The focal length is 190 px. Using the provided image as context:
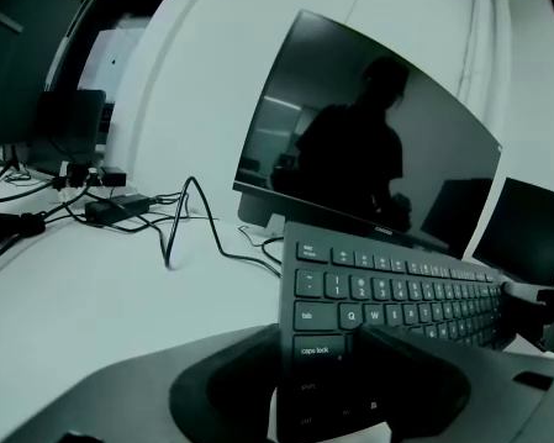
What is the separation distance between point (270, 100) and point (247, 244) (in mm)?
266

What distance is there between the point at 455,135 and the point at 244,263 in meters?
0.523

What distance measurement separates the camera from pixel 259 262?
31.0 centimetres

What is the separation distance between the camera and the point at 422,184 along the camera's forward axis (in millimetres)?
318

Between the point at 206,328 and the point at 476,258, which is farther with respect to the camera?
the point at 476,258

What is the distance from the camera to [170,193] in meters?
0.524

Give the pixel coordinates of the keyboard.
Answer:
(412, 289)

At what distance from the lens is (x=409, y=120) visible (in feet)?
0.940

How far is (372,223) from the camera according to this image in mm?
342

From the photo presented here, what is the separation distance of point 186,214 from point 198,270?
22.3cm

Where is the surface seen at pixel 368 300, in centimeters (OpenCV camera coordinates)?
(5.1, 4.5, 9.1)

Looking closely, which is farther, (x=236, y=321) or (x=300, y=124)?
(x=300, y=124)

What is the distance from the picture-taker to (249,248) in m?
0.362

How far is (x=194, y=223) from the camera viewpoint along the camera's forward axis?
0.405 metres

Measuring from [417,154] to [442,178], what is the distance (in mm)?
91

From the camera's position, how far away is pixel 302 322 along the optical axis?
8.6 centimetres

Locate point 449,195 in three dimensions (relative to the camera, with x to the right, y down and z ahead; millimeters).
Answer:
(398, -72, 321)

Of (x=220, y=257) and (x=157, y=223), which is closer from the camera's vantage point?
(x=220, y=257)
